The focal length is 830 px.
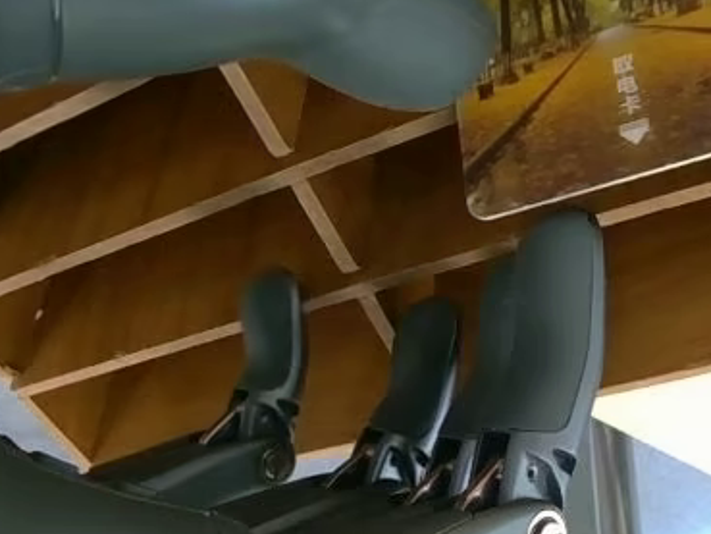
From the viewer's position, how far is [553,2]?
4.56 inches

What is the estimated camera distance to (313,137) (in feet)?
0.457

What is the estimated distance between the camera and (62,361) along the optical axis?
0.611 feet

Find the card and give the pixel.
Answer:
[646,37]

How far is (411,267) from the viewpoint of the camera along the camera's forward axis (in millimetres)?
144

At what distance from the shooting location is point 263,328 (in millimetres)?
154

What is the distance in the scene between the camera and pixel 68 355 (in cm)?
18.6

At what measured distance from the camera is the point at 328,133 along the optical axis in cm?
13.8

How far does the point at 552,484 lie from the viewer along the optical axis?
121mm
